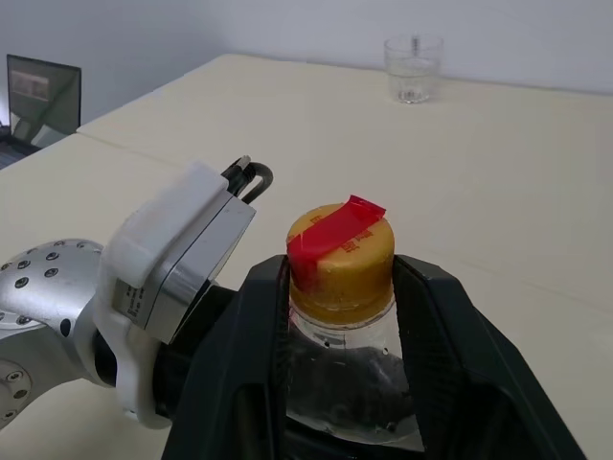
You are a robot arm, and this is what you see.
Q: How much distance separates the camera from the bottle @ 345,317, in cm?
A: 9.5 cm
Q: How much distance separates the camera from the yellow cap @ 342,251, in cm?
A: 9.0 cm
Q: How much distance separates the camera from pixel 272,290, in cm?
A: 7.5 cm
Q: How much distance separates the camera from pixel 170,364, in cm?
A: 14.3 cm
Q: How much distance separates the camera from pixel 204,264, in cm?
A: 10.7 cm
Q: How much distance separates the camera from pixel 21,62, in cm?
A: 84.6 cm
